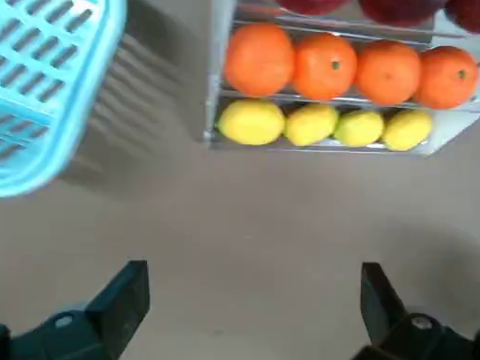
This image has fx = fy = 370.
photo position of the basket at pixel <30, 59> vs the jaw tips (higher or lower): higher
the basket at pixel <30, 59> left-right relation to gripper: left
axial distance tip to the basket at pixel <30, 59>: 30 cm
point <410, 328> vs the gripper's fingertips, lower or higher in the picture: lower
